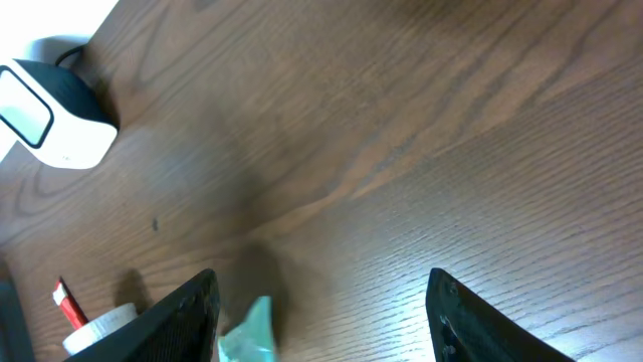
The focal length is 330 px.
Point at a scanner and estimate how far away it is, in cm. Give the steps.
Location: (55, 116)
Endpoints: (20, 141), (81, 79)
Size in the image = √((81 - 20)² + (141 - 79)²) = 87 px
Physical size ≈ 10.4 cm
Distance = focal length × physical size / size in the image = 330 × 10.4 / 87 = 39.4 cm
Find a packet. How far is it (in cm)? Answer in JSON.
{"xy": [251, 337], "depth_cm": 32.6}
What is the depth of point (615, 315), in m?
0.21
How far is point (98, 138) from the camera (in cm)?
40.7
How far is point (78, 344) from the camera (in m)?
0.37
